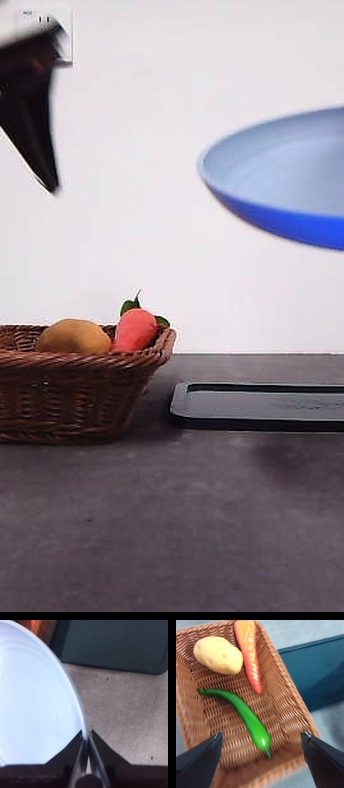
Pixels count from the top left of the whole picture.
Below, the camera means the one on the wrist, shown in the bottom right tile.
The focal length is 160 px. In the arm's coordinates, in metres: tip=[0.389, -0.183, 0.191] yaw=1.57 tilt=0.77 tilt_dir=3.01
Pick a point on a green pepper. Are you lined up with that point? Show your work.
Green pepper: pixel (242, 712)
Where the gripper would land if it went straight down: (251, 755)
Gap right in the image: about -0.018 m
Gap up in the image: about 0.068 m
Image right, in the arm's axes = (cos(yaw), sin(yaw)) = (cos(1.57), sin(1.57)) = (0.001, 1.000)
Image up, in the arm's axes = (-sin(yaw), cos(yaw)) = (-1.000, 0.001)
Move = gap right * image right + gap up * image up = -0.018 * (0.001, 1.000) + 0.068 * (-1.000, 0.001) = (-0.068, -0.018) m
New position = tip + move = (0.389, -0.183) + (-0.068, -0.018) = (0.321, -0.201) m
Length of the move = sqrt((-0.068)^2 + (-0.018)^2) = 0.070 m
Lined up (within 0.02 m)? 0.070 >= 0.02, so no
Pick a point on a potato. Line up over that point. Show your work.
Potato: pixel (218, 654)
Where the gripper would land if it went straight down: (251, 755)
Gap right in the image: about -0.067 m
Gap up in the image: about 0.167 m
Image right, in the arm's axes = (cos(yaw), sin(yaw)) = (cos(1.57), sin(1.57)) = (0.001, 1.000)
Image up, in the arm's axes = (-sin(yaw), cos(yaw)) = (-1.000, 0.001)
Move = gap right * image right + gap up * image up = -0.067 * (0.001, 1.000) + 0.167 * (-1.000, 0.001) = (-0.167, -0.067) m
New position = tip + move = (0.389, -0.183) + (-0.167, -0.067) = (0.222, -0.250) m
Length of the move = sqrt((-0.167)^2 + (-0.067)^2) = 0.180 m
Already lined up (within 0.02 m)? 0.180 >= 0.02, so no
